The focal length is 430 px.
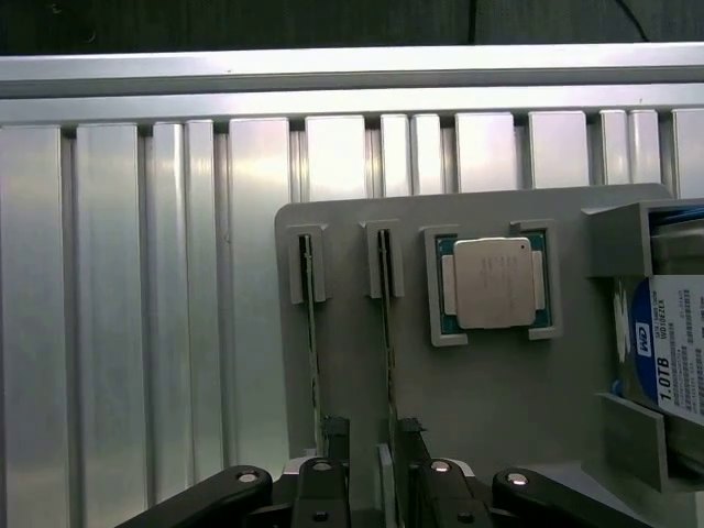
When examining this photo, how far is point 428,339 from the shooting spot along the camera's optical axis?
217mm

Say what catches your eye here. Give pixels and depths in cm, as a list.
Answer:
- table [144, 309]: 22.7 cm
- grey holder [495, 397]: 21.8 cm
- silver processor chip [492, 282]: 20.6 cm
- hard drive [673, 352]: 17.8 cm

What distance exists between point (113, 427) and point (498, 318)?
203 mm

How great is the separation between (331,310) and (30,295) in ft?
0.517

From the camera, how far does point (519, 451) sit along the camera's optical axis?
21.9 cm

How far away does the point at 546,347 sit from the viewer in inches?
8.65

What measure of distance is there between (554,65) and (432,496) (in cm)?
23.3

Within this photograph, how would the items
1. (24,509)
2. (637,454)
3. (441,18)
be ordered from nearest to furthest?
(637,454)
(24,509)
(441,18)

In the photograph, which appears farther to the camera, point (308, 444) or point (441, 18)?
point (441, 18)

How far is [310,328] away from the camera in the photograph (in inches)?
7.53

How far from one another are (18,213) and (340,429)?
0.680 feet

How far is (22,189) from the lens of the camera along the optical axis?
22.4 centimetres

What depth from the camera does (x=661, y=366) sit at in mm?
186

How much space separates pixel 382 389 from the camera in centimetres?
21.6

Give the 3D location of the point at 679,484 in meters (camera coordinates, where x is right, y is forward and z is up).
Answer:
(0.140, 0.183, -0.092)

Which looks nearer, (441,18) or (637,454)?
(637,454)

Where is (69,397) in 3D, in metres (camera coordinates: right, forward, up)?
(-0.146, 0.222, -0.067)

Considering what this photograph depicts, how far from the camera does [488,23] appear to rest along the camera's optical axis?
1122mm
